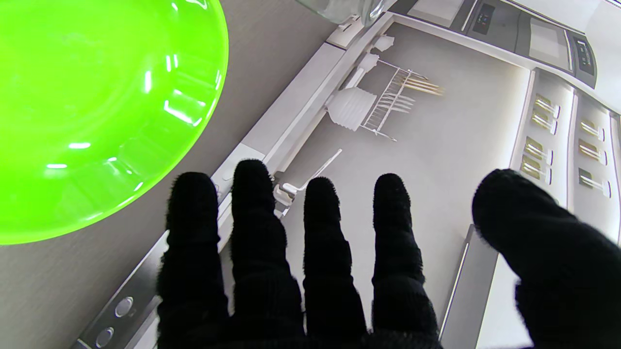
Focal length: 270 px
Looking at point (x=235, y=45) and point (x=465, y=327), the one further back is point (x=465, y=327).
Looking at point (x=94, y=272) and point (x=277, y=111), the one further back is point (x=277, y=111).
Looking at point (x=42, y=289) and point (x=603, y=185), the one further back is point (x=603, y=185).
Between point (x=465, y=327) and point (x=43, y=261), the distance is 51 centimeters.
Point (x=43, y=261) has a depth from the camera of 24 centimeters.
